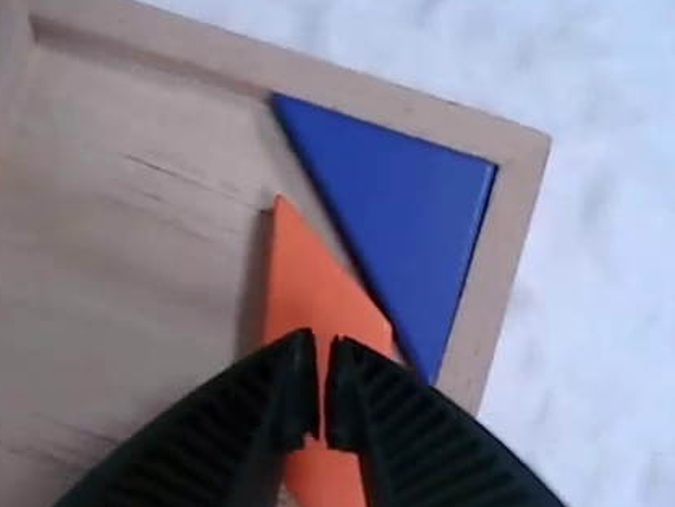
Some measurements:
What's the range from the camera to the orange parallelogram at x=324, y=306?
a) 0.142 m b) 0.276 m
a

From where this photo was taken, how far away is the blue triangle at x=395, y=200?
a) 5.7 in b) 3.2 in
a

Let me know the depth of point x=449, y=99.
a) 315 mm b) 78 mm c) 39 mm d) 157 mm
d

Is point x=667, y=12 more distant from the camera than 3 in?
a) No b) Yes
b

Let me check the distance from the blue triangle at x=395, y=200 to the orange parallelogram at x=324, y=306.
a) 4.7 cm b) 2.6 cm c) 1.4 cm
b

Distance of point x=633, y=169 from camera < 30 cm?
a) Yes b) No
a

